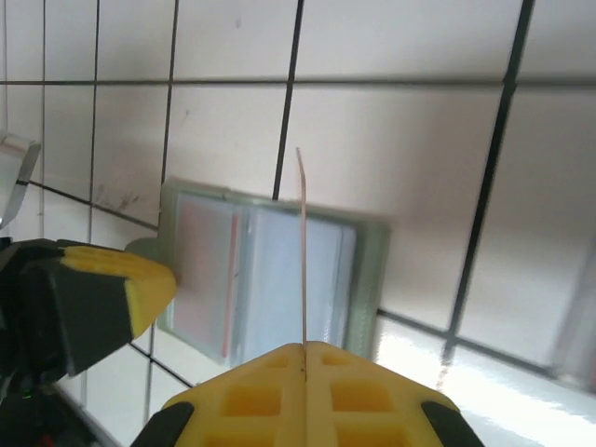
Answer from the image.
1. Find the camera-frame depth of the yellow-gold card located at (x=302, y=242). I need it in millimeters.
About 182 mm.
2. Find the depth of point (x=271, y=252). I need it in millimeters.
About 197 mm.
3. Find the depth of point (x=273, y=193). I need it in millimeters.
About 197 mm.
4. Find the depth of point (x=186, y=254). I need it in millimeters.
About 239 mm.
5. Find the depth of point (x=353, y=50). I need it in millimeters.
About 165 mm.
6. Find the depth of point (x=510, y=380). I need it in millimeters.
About 138 mm.
